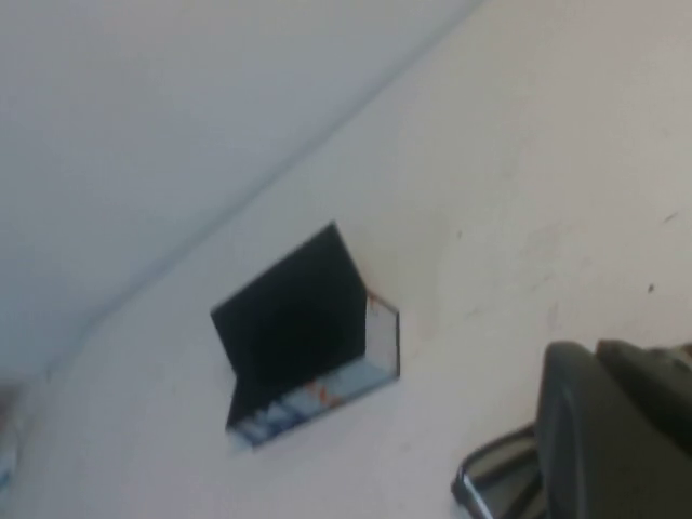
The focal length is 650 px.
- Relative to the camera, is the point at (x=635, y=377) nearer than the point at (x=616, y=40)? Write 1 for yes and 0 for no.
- 1
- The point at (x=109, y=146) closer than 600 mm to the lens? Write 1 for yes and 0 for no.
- 0
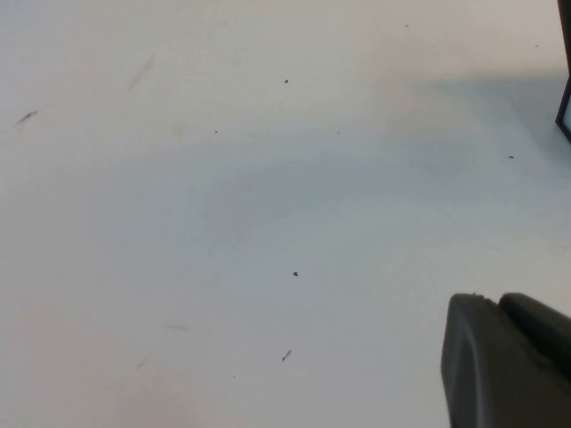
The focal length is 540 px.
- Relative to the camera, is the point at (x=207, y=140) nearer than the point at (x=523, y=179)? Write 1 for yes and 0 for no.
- 0
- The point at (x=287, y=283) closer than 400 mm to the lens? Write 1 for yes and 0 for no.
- 1
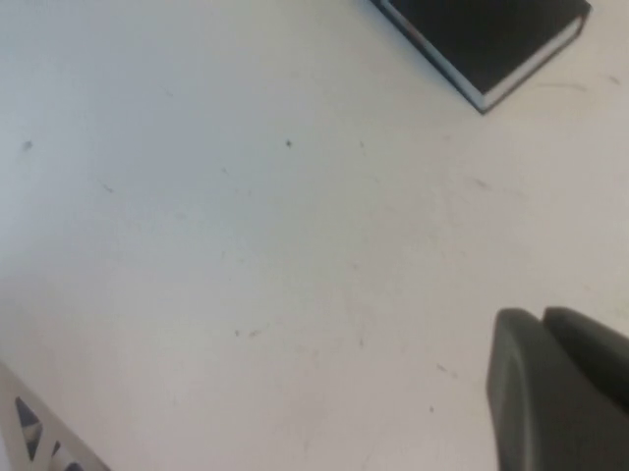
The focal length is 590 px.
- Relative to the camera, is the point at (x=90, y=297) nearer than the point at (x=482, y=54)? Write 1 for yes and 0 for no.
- 0
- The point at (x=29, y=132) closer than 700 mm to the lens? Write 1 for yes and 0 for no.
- 1
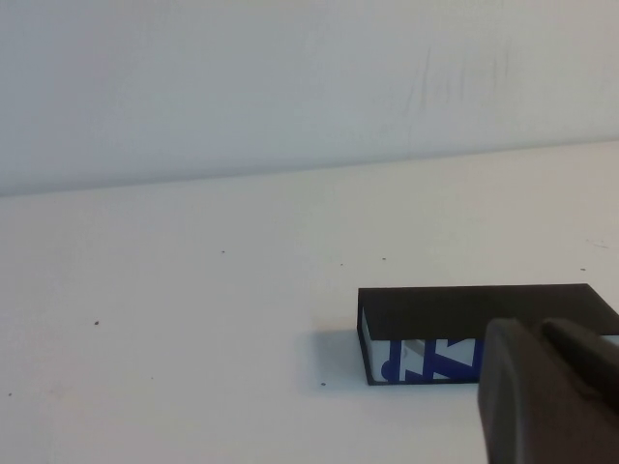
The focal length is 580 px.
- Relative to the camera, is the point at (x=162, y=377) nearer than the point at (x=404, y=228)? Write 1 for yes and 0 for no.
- 1
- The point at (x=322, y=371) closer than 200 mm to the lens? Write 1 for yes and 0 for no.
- 0
